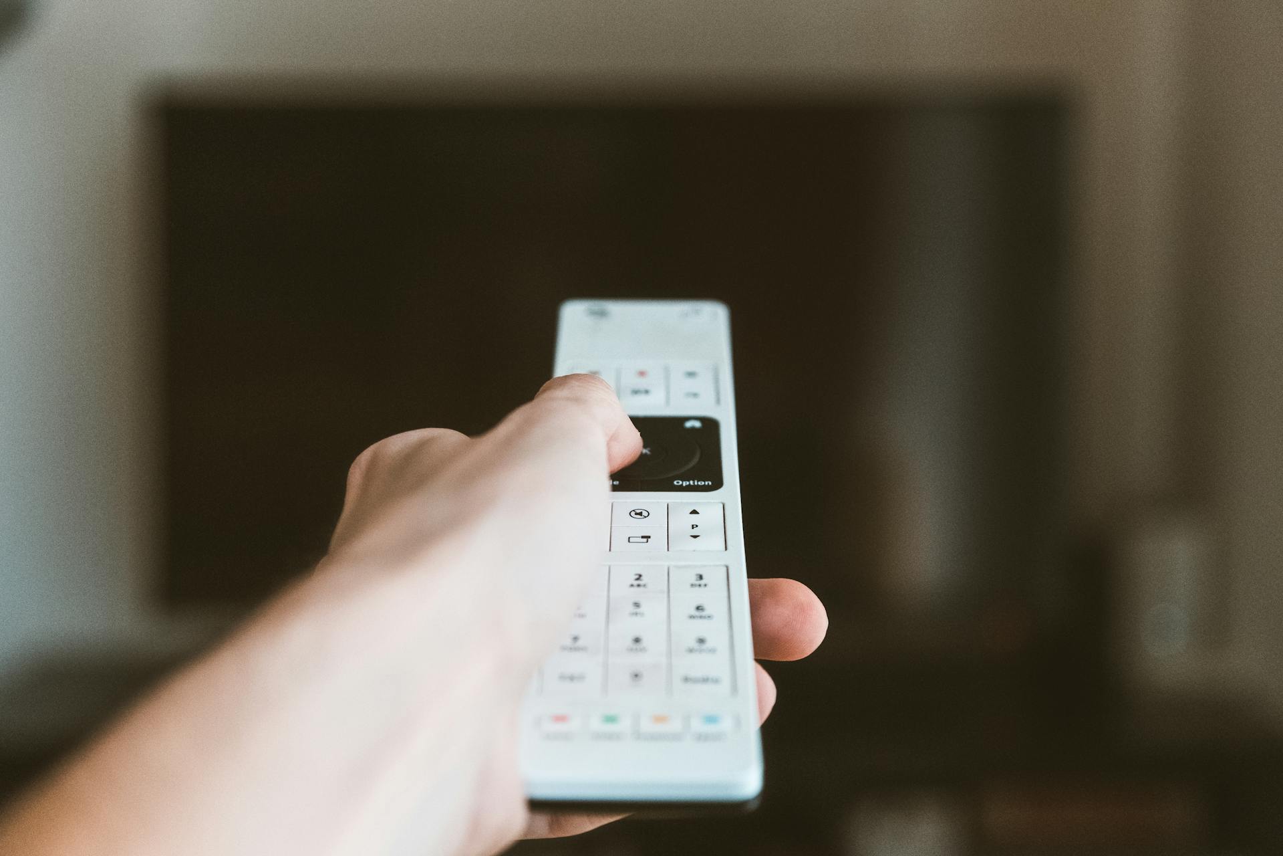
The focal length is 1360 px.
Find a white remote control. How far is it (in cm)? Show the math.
Pixel: (656, 582)
Endpoints: (644, 805), (671, 301)
Apparent span = √((671 − 644)² + (805 − 301)²) = 505 px
Real span ≈ 11.6 cm
Depth = focal length × real span ÷ apparent span = 1360 × 11.6 ÷ 505 = 31.2 cm
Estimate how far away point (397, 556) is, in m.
0.273
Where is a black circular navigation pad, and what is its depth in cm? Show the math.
Pixel: (673, 456)
Endpoints: (611, 476), (720, 441)
Apparent span = √((720 − 611)² + (476 − 441)²) = 114 px
Real span ≈ 3.0 cm
Depth = focal length × real span ÷ apparent span = 1360 × 3.0 ÷ 114 = 35.8 cm
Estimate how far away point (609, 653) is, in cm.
30.3
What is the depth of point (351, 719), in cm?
25.8
